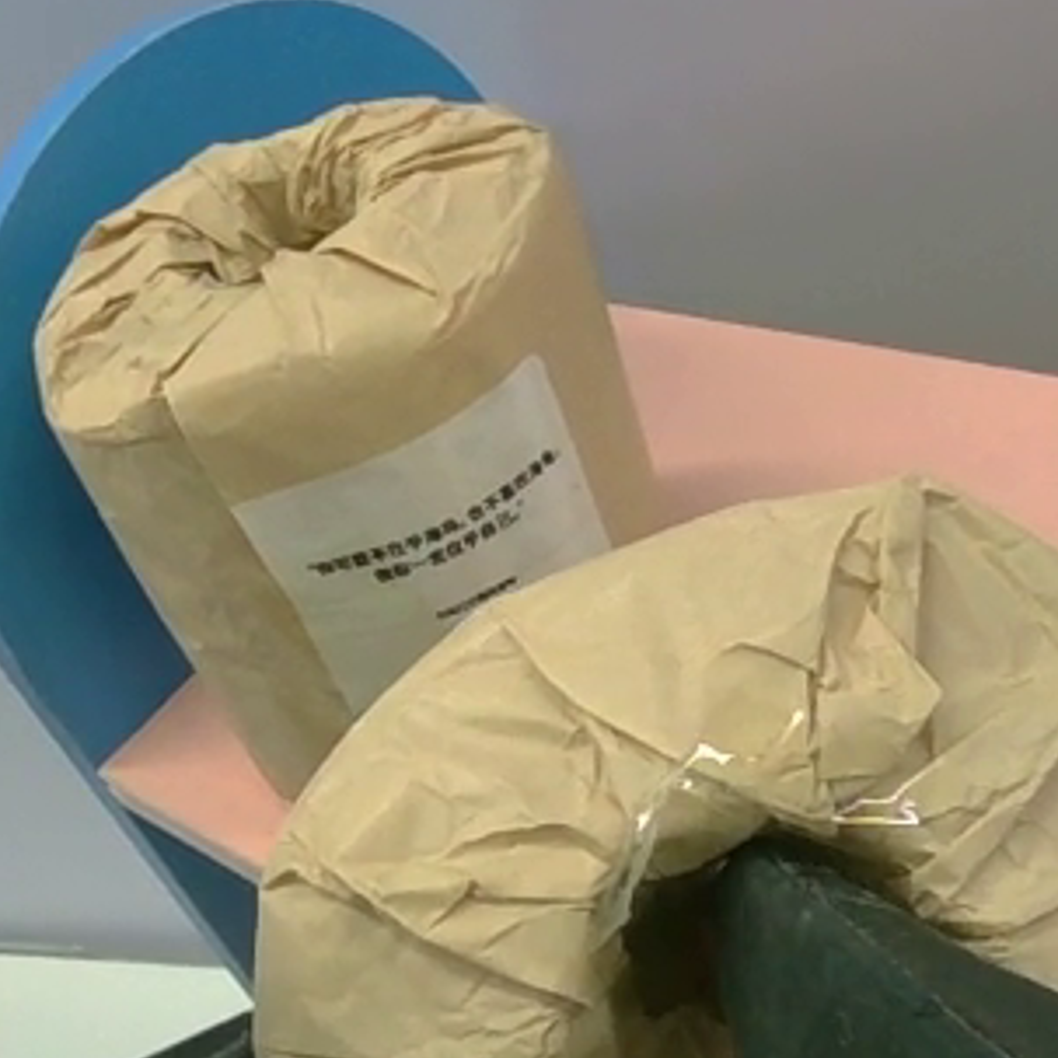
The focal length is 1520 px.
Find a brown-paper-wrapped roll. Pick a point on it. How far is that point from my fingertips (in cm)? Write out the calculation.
Where the fingertips would meet: at (338, 861), depth: about 14.9 cm
Brown-paper-wrapped roll: at (333, 378), depth: about 24.7 cm
Ahead = object depth - fingertip depth = 24.7 - 14.9 = 9.8 cm
Right of the fingertips: about -0.3 cm
Down from the fingertips: about -6.6 cm
Distance = sqrt(ahead^2 + right^2 + down^2) = sqrt(9.8^2 + (-0.3)^2 + (-6.6)^2) = 11.8 cm
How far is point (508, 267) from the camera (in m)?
0.253
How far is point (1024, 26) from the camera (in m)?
0.371
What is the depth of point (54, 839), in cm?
82.0
